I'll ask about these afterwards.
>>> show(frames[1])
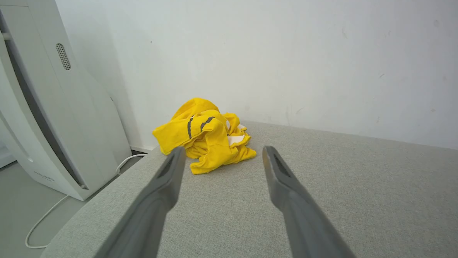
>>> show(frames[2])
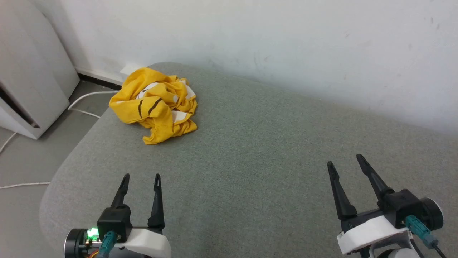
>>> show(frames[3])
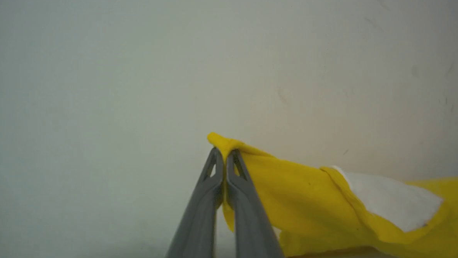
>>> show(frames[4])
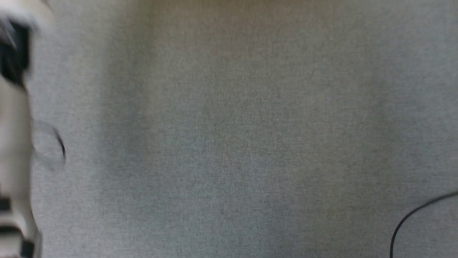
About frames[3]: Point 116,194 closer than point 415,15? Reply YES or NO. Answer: NO.
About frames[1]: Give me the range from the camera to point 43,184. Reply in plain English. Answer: Its depth is about 36.2 inches.
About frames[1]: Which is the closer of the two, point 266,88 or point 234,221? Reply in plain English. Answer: That would be point 234,221.
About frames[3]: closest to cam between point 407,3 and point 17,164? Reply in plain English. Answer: Point 407,3 is the nearer one.
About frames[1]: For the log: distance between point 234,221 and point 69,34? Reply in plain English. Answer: roughly 45.1 inches
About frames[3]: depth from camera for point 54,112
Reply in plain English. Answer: 11.8 inches or so.
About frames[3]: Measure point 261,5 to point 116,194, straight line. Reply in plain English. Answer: About 16.2 inches, straight-line.
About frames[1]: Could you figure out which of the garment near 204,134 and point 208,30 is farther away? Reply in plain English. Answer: It would be point 208,30.
